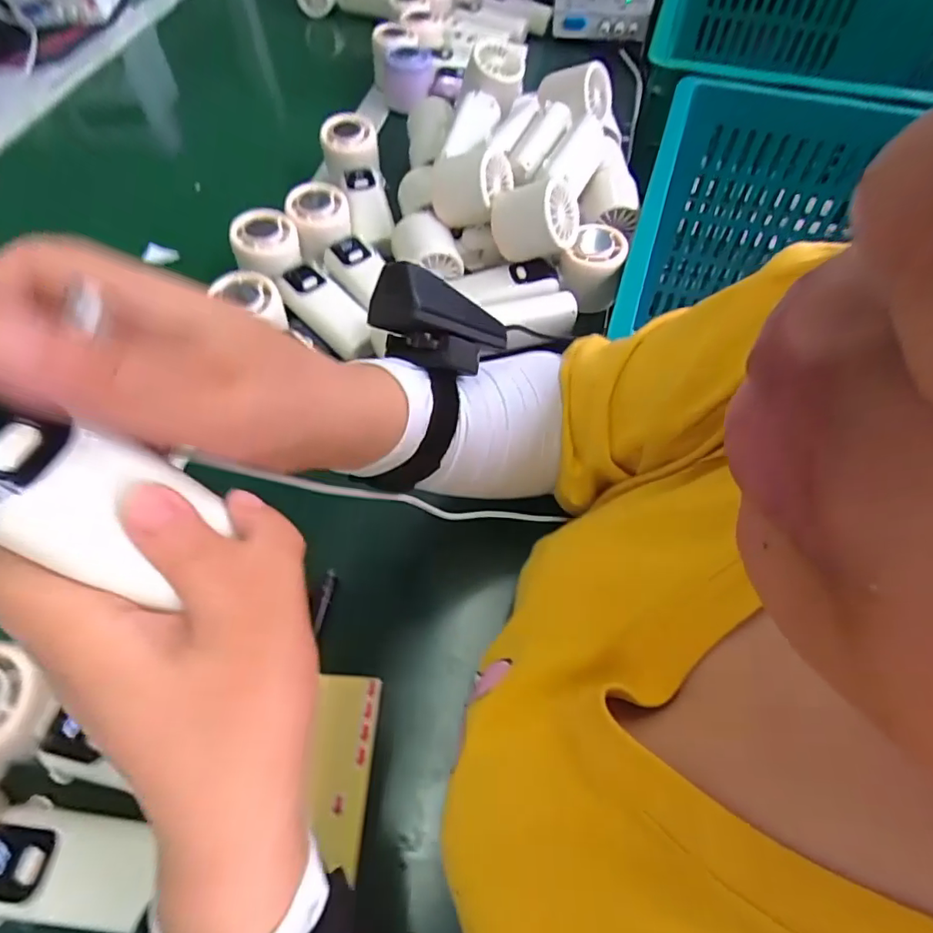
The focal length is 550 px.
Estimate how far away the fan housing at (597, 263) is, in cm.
47.8
